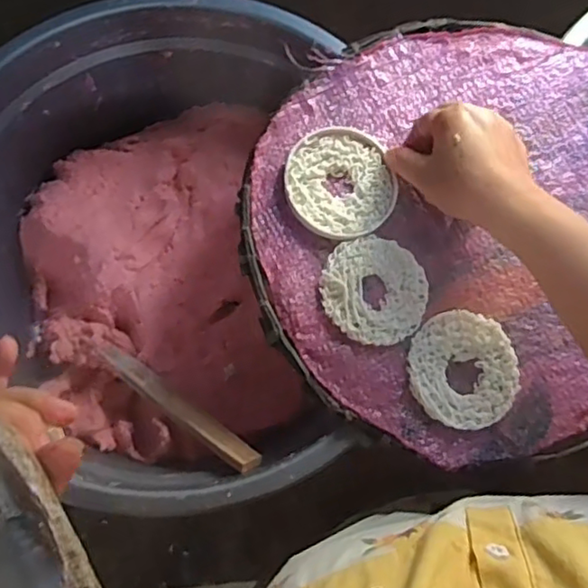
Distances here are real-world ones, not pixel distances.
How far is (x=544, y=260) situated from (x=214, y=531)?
381mm

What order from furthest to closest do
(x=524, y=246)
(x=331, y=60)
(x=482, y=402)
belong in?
(x=331, y=60) > (x=482, y=402) > (x=524, y=246)

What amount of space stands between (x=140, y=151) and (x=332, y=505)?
0.392 m

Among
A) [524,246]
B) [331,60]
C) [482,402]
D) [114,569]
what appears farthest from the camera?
[114,569]

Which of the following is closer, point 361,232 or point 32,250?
point 361,232

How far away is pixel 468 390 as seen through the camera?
0.434 m

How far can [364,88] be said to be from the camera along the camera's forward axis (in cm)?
49.8

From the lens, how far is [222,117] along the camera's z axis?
1.997 feet

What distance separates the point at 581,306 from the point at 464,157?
116 millimetres

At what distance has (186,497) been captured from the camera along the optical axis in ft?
1.351

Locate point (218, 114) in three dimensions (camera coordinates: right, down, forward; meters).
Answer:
(-0.075, -0.178, 0.612)

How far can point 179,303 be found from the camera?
0.572 metres

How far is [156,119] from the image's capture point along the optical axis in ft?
2.061

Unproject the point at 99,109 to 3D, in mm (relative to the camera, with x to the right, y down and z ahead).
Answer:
(-189, -179, 598)

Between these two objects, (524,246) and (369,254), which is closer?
(524,246)

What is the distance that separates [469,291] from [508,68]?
0.194 metres

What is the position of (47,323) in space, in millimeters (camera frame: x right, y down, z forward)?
(-243, 29, 606)

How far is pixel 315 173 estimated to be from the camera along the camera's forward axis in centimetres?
46.8

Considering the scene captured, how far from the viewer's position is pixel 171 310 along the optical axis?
57.0 cm

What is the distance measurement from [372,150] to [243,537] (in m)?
0.364

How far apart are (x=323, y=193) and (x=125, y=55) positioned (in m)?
0.238

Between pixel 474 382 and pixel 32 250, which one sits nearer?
pixel 474 382

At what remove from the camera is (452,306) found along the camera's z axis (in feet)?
1.493
